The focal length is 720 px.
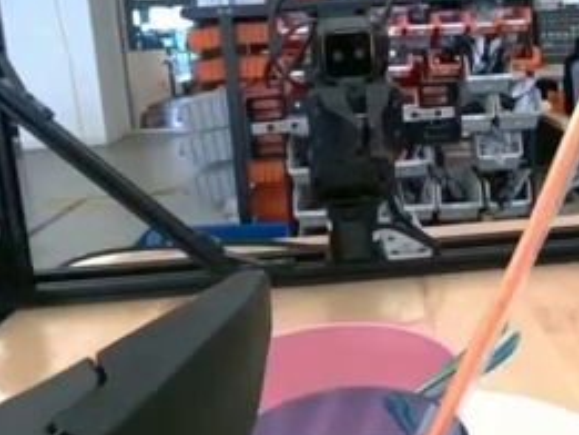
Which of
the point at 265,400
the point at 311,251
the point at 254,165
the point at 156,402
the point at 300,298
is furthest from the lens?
the point at 254,165

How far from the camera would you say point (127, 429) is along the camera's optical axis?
66mm

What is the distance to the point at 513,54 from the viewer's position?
2.284m

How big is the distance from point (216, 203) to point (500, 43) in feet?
4.458

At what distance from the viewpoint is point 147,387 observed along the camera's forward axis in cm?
7.1

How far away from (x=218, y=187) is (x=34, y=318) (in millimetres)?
2262

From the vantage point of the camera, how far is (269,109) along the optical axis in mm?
2780

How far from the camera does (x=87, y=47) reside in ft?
17.129

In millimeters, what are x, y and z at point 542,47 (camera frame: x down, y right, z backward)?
(-604, 901, -2428)

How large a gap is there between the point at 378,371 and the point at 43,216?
13.269 ft

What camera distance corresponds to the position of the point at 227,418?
0.295ft

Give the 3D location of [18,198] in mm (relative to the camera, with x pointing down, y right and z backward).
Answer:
(-21, -274, -783)

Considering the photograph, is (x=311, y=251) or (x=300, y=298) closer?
(x=300, y=298)

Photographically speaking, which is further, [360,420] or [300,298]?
[300,298]

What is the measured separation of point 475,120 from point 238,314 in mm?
2207

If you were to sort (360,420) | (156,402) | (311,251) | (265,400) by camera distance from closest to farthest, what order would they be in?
(156,402)
(360,420)
(265,400)
(311,251)

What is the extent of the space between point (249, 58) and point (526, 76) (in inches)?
41.57

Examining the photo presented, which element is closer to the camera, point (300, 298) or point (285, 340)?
point (285, 340)

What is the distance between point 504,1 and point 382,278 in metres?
1.752

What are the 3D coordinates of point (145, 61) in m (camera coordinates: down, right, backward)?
(-1.120, -1.007, -5.236)

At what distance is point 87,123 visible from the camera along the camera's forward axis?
5.312 m

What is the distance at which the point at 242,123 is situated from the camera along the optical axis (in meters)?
2.798

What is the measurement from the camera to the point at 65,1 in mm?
5182
